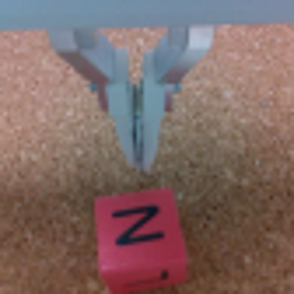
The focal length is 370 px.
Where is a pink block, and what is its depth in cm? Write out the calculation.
Pixel: (141, 243)
Opposite edges: (100, 246), (179, 236)
Size in pixels = √((179 − 100)² + (246 − 236)²) = 80 px
Real size ≈ 3.3 cm
Distance from the camera = focal length × real size / size in pixels = 370 × 3.3 / 80 = 15.3 cm
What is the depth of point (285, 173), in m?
0.205
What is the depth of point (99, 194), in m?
0.201
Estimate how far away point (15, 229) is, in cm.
19.1
